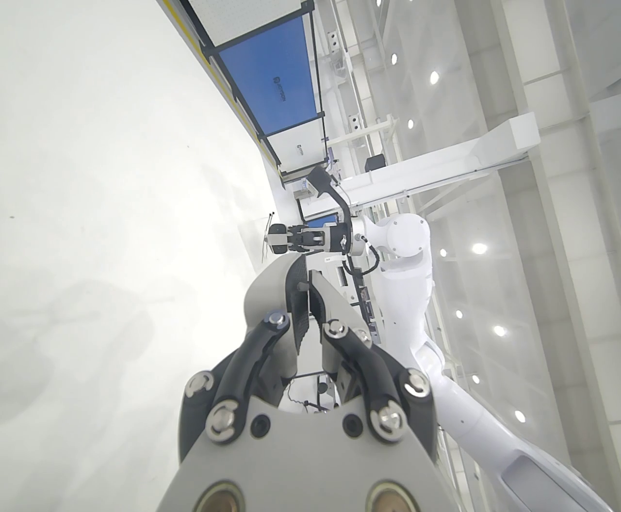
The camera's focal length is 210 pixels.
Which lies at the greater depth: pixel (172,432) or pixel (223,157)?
pixel (223,157)
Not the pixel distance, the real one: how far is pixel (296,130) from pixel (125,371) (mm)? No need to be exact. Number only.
2800
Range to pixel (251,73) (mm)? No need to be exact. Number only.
1716
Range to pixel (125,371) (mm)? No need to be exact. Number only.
144
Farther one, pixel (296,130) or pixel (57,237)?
pixel (296,130)
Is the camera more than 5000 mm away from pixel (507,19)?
no
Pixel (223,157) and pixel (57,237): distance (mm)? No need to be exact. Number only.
311
